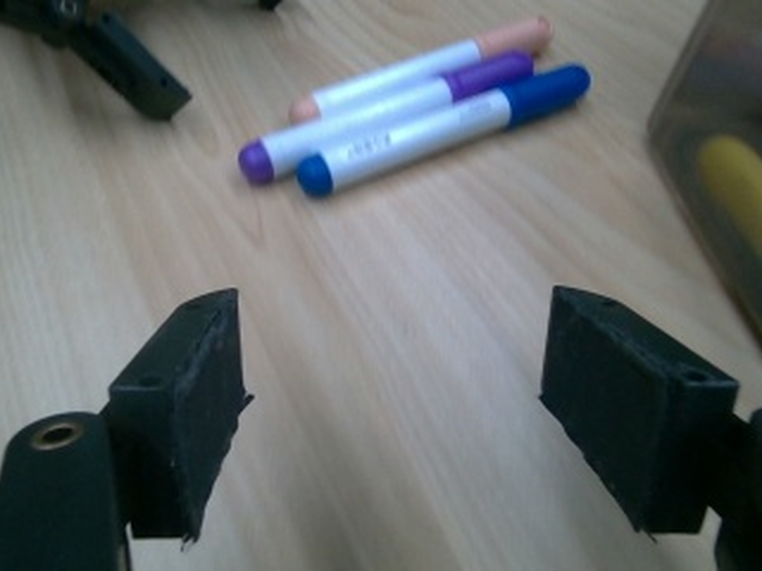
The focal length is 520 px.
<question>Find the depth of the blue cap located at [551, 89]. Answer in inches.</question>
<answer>8.4 inches</answer>
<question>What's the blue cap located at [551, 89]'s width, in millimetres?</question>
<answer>16 millimetres</answer>
